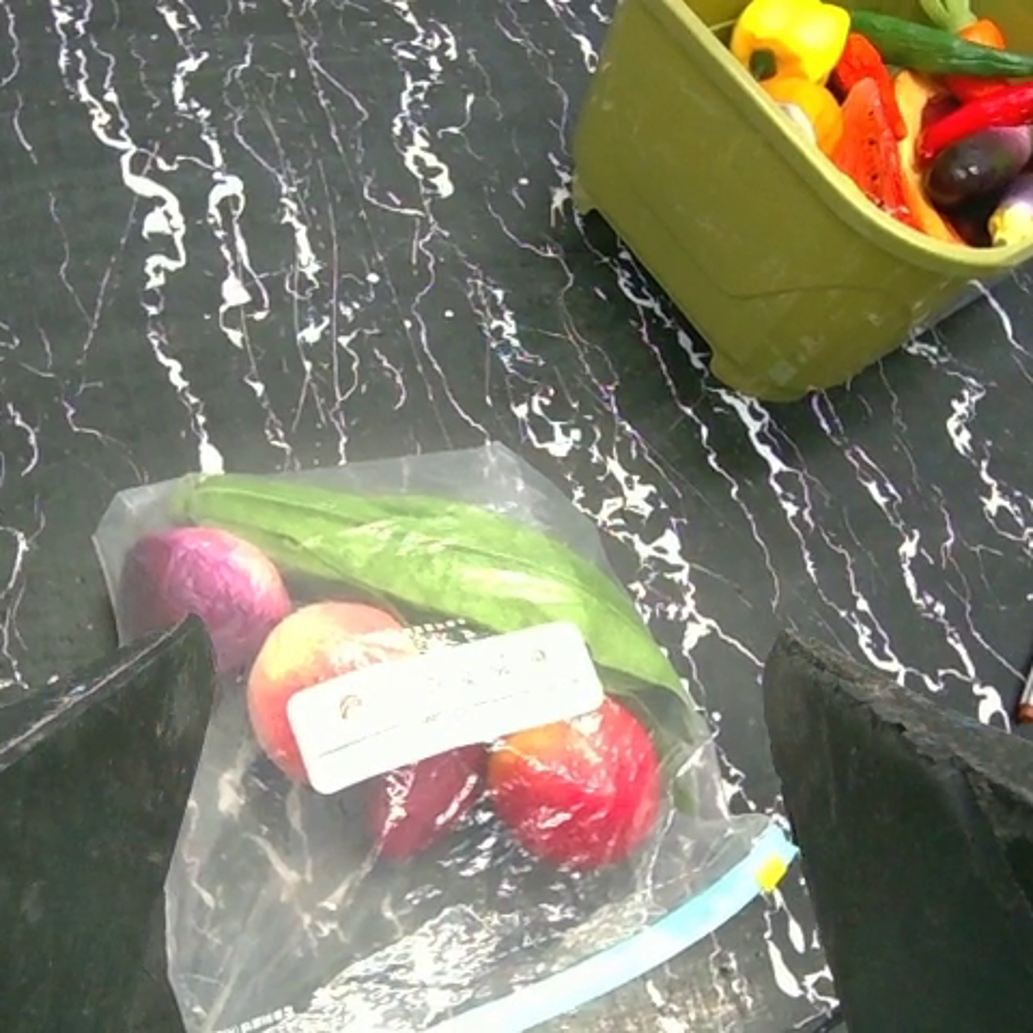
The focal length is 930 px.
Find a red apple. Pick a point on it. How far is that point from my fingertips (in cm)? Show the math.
Where the fingertips would meet: pixel (483, 643), depth ≈ 14.9 cm
Red apple: pixel (571, 773), depth ≈ 36.9 cm
Ahead = object depth - fingertip depth = 36.9 - 14.9 = 22.0 cm
Right of the fingertips ≈ 3.2 cm
Down from the fingertips ≈ 8.0 cm
Straight-line distance = √(ahead² + right² + down²) = √(22.0² + 3.2² + 8.0²) = 23.6 cm
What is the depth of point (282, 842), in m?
0.37
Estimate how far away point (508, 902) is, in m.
0.36
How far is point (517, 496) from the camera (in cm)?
46.6
